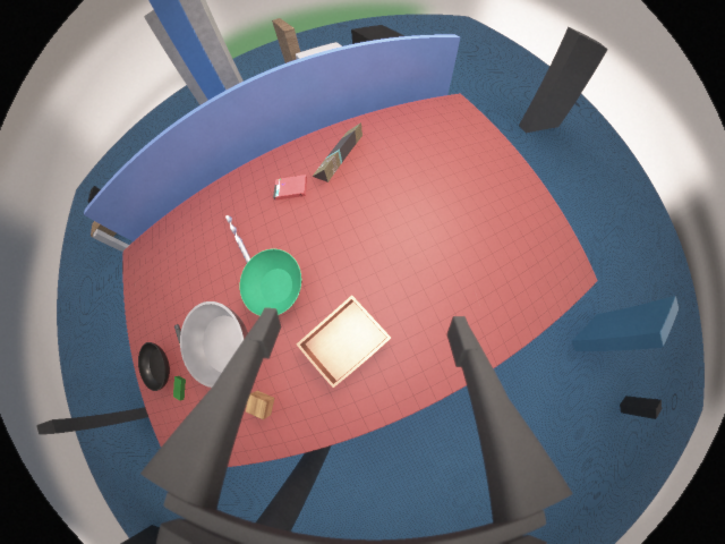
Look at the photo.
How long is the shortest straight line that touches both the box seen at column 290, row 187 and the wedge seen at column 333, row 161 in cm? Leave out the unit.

1.0

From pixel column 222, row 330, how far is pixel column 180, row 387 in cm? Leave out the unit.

16.4

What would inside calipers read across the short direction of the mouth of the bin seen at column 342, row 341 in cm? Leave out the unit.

7.7

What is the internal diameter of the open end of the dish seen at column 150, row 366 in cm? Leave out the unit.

10.0

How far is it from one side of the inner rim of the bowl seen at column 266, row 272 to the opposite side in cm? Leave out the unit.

11.0

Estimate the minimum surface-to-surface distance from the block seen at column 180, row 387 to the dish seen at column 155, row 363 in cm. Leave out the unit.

1.6

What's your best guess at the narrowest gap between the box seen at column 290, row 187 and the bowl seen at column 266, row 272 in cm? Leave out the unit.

12.0

